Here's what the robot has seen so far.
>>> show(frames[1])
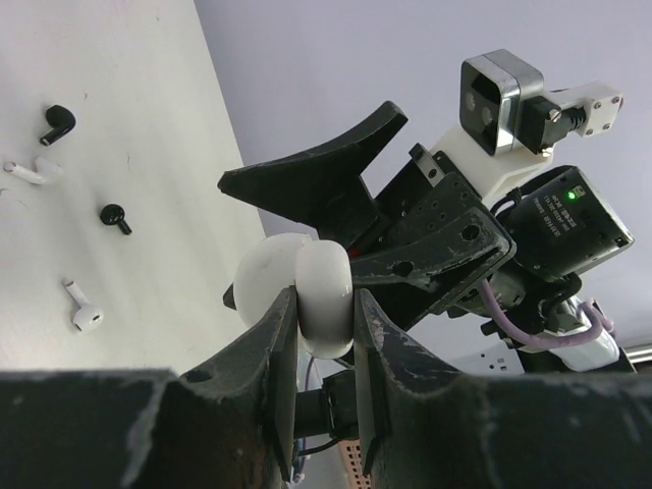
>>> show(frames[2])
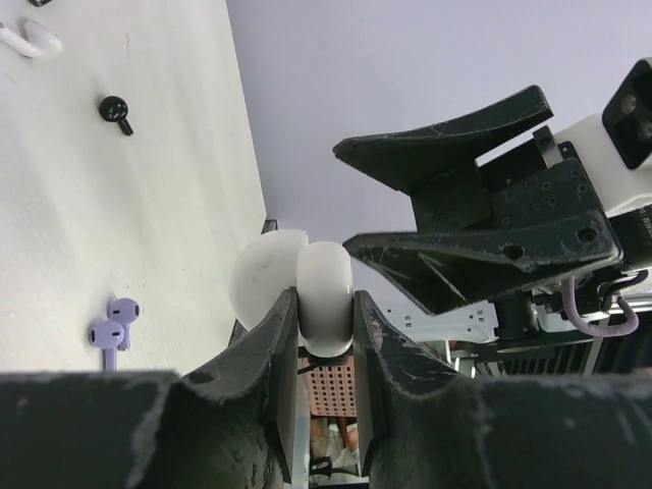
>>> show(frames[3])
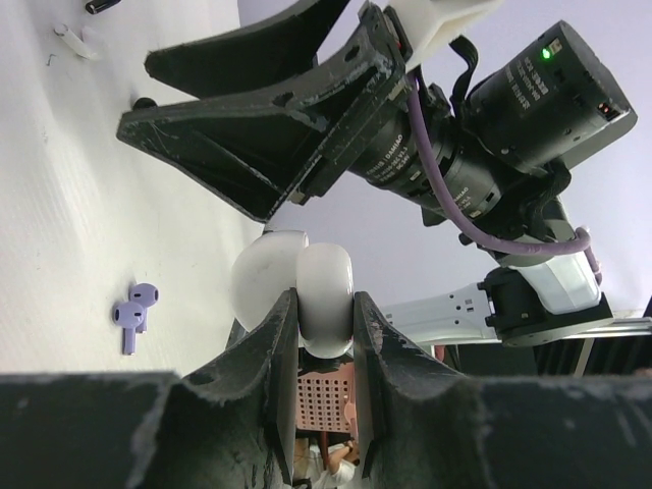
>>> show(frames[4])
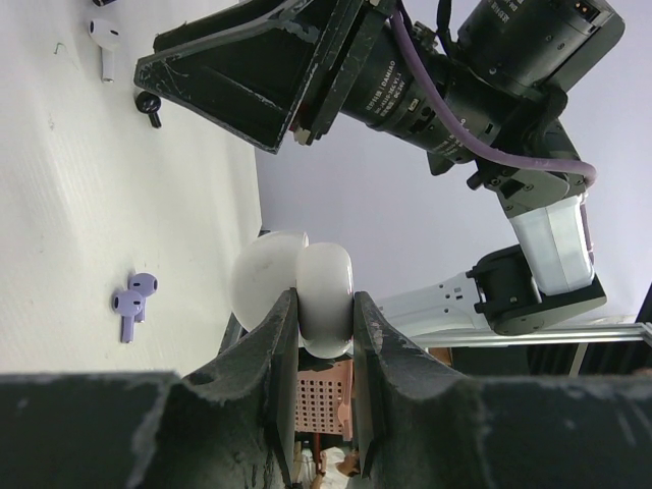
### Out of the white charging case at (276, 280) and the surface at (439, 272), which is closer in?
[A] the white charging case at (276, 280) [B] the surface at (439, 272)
A

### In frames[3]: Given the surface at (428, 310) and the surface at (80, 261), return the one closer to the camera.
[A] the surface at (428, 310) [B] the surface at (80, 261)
B

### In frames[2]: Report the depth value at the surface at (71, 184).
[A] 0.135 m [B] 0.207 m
B

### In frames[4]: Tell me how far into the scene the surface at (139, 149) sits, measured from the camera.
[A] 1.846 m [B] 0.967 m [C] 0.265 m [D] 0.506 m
C

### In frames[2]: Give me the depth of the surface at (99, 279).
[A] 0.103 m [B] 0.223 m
B

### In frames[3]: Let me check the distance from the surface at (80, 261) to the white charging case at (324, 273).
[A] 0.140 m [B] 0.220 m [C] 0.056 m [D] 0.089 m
A

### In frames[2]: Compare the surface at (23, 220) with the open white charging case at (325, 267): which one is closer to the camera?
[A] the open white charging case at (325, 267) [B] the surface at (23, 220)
A

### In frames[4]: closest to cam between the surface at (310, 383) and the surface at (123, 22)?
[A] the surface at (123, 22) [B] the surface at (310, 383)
A

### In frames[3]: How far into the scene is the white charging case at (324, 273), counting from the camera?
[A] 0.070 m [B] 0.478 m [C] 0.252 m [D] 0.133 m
D

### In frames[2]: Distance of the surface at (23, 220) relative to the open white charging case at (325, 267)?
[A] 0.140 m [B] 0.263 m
A

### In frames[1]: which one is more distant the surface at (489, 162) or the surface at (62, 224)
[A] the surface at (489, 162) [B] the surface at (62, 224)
B

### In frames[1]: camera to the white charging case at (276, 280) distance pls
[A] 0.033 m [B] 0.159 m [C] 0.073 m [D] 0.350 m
B

